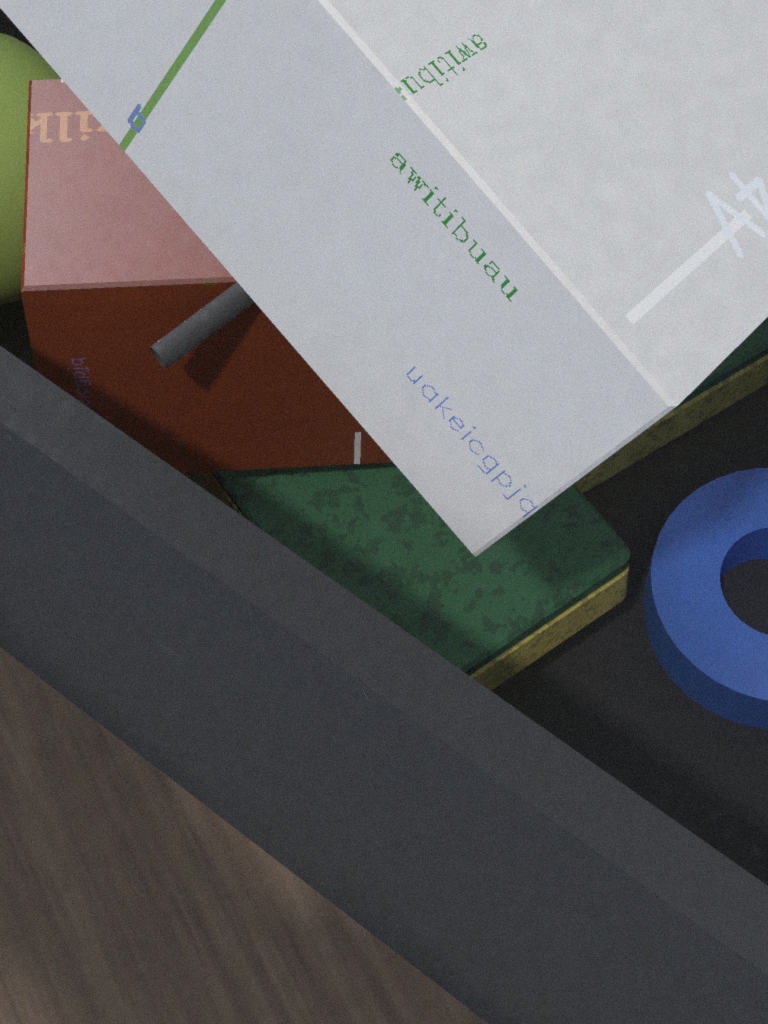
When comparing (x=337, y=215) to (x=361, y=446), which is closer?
(x=337, y=215)

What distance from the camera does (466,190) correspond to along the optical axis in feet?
0.919

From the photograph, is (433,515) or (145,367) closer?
(145,367)

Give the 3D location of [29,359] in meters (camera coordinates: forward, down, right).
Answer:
(0.539, -0.045, -0.104)

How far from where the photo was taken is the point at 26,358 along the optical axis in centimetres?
53.9

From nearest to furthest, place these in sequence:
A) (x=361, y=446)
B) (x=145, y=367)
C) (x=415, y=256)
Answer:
1. (x=415, y=256)
2. (x=145, y=367)
3. (x=361, y=446)

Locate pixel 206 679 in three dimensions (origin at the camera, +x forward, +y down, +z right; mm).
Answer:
(377, 34, -36)

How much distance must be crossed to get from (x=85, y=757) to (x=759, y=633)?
0.586 ft

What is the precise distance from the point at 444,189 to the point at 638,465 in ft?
0.808

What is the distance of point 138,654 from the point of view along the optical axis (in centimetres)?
40.0

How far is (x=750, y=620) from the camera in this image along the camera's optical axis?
495 mm

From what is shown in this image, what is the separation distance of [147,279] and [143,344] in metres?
0.020

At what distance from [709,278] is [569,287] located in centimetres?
2.9

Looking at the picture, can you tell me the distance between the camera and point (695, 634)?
1.552ft

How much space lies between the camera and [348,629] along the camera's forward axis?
31.4 centimetres

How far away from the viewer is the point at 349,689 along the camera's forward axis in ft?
1.040

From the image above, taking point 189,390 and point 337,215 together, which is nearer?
point 337,215

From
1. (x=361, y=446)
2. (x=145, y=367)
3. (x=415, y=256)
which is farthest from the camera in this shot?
(x=361, y=446)

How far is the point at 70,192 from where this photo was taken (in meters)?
0.407

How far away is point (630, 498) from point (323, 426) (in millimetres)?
114

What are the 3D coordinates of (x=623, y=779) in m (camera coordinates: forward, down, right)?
(0.475, 0.069, 0.062)

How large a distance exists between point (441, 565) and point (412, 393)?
0.464ft

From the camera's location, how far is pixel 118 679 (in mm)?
432
